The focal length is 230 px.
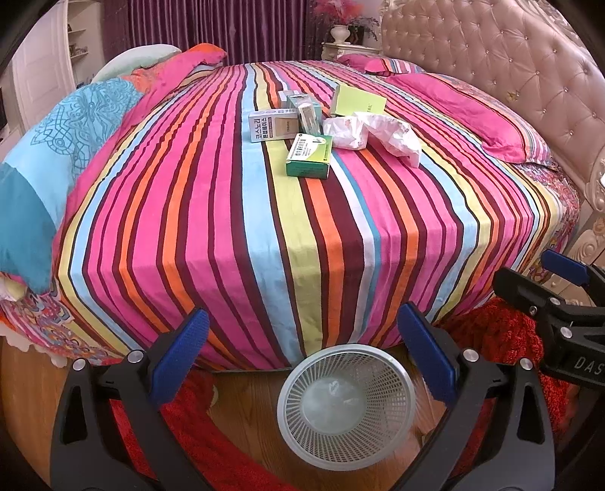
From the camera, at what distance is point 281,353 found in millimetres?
353

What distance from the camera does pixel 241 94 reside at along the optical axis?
1.767 ft

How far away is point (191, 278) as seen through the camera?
22.1 cm

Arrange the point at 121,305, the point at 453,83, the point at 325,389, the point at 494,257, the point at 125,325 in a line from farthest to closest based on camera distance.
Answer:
the point at 453,83
the point at 325,389
the point at 494,257
the point at 125,325
the point at 121,305

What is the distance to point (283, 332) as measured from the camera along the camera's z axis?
30.0 cm

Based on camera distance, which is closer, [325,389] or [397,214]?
[397,214]

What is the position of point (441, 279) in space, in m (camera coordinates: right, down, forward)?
(0.209, 0.051, 0.303)

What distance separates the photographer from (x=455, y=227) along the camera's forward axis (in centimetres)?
25.2

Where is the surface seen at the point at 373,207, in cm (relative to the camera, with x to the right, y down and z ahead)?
(8.1, -4.4, 25.5)

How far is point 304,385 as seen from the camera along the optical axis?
1.539ft

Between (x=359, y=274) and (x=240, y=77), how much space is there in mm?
948

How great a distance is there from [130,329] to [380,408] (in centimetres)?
51.5

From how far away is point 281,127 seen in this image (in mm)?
331

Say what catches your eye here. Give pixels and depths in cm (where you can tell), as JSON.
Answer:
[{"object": "bed", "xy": [227, 212], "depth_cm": 24.6}, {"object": "white mesh wastebasket", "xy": [346, 404]}, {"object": "green box", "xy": [309, 156], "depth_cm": 26.7}, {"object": "lime-green flat box", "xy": [359, 101], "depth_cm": 32.7}, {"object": "blue quilt", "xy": [57, 151]}]

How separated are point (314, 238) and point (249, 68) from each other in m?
1.218

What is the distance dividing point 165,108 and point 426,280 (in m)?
0.801

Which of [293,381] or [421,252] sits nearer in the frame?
[421,252]

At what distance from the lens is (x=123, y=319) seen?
0.237m
